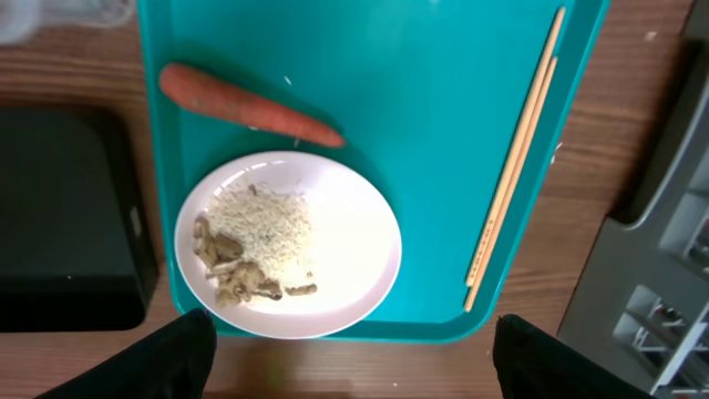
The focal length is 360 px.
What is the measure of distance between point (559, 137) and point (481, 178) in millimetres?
71

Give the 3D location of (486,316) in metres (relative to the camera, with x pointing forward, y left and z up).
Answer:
(0.358, -0.131, -0.116)

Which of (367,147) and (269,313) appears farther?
(269,313)

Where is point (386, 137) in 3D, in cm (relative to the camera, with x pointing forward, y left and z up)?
(28.4, -2.4, 4.9)

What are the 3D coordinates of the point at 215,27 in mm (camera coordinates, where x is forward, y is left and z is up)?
(242, 95, 117)

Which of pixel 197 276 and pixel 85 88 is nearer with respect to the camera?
pixel 85 88

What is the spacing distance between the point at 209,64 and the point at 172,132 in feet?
0.19

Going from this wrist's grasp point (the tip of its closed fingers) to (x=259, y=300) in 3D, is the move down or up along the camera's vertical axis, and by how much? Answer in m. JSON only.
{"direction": "down", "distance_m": 0.058}

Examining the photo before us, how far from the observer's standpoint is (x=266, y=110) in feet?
0.82

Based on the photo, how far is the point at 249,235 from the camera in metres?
0.30

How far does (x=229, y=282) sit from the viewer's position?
0.31 metres

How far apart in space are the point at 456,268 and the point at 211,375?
0.29 m

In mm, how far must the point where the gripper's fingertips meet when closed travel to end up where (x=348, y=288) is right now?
248

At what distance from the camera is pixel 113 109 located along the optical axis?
10.36 inches

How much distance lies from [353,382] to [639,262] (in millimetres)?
308

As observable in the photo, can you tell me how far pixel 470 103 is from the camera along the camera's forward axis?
27.6 cm

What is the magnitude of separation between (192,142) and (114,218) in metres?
0.10

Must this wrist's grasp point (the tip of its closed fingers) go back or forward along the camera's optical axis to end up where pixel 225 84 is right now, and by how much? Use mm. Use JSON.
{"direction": "forward", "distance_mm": 145}

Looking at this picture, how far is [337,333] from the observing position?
0.36 m

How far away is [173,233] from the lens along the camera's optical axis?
0.980 feet

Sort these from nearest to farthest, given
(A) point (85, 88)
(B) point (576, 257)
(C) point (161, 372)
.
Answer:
(C) point (161, 372), (A) point (85, 88), (B) point (576, 257)

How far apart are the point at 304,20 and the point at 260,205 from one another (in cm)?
14.2

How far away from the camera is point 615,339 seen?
12.78 inches

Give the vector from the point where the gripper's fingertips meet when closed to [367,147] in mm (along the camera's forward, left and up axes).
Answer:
(191, -10, 75)

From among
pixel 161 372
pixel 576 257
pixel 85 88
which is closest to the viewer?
pixel 161 372

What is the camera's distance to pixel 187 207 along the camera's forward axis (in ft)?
0.93

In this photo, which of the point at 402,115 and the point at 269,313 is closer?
the point at 402,115
